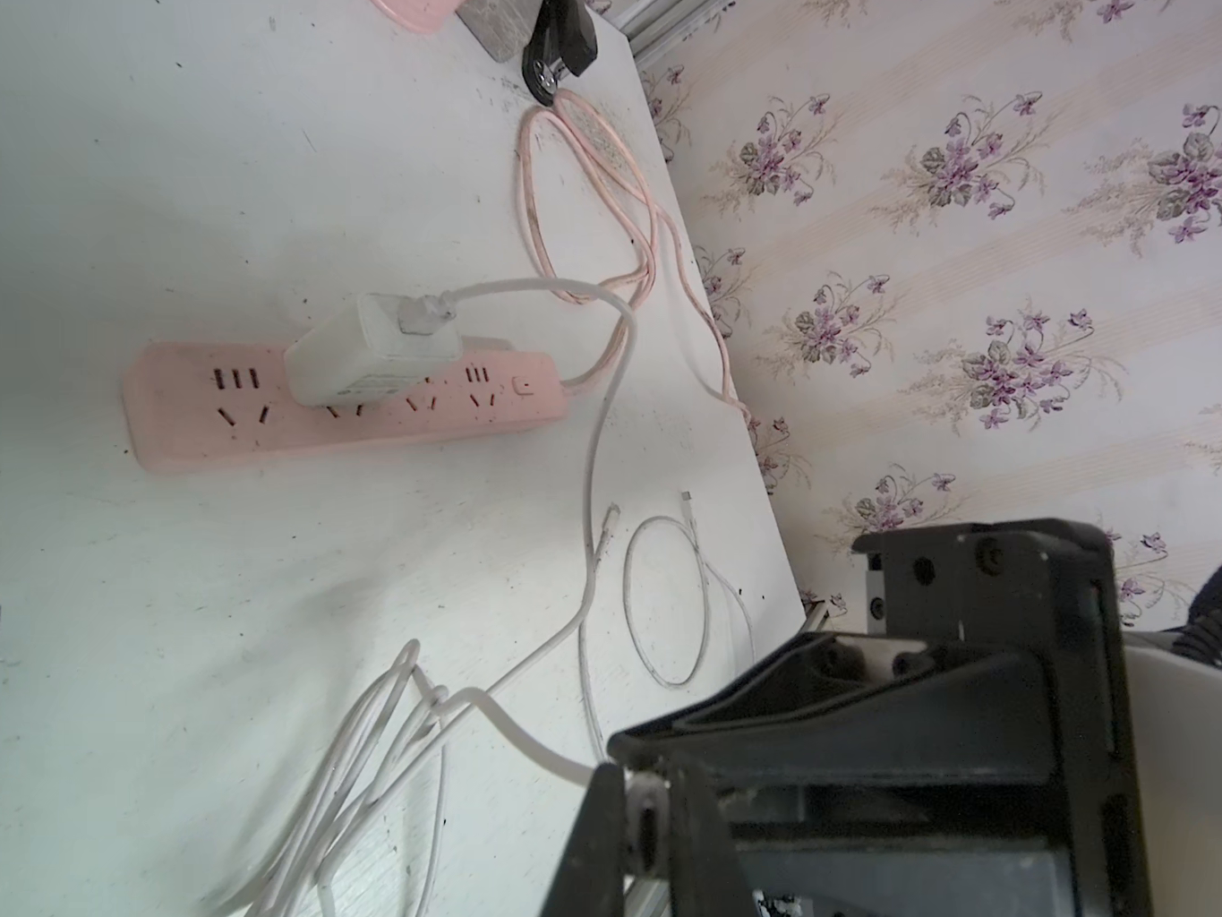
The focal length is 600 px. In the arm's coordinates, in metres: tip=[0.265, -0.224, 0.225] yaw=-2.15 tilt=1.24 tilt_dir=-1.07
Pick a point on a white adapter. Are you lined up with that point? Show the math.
White adapter: pixel (388, 341)
Spot straight below the gripper: (145, 807)
Gap right in the image ≈ 0.000 m
Gap up in the image ≈ 0.146 m
Image right, in the arm's axes = (cos(yaw), sin(yaw)) = (cos(-2.15), sin(-2.15)) = (-0.547, -0.837)
Image up, in the arm's axes = (-sin(yaw), cos(yaw)) = (0.837, -0.547)
Move = gap right × image right + gap up × image up = 0.000 × (-0.547, -0.837) + 0.146 × (0.837, -0.547) = (0.122, -0.080) m
New position = tip + move = (0.265, -0.224) + (0.122, -0.080) = (0.387, -0.304) m
Length of the move = √(0.122² + (-0.080)²) = 0.146 m
Lined up (within 0.02 m)? 0.146 ≥ 0.02, so no
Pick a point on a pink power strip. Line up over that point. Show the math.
Pink power strip: pixel (209, 408)
Spot straight below the gripper: (145, 807)
Gap right in the image ≈ -0.032 m (measured parallel to the ground, though from here the point appears right of the landing spot)
Gap up in the image ≈ 0.124 m
Image right, in the arm's axes = (cos(yaw), sin(yaw)) = (cos(-2.15), sin(-2.15)) = (-0.547, -0.837)
Image up, in the arm's axes = (-sin(yaw), cos(yaw)) = (0.837, -0.547)
Move = gap right × image right + gap up × image up = -0.032 × (-0.547, -0.837) + 0.124 × (0.837, -0.547) = (0.121, -0.041) m
New position = tip + move = (0.265, -0.224) + (0.121, -0.041) = (0.386, -0.265) m
Length of the move = √(0.121² + (-0.041)²) = 0.128 m
Already lined up (within 0.02 m)? 0.128 ≥ 0.02, so no
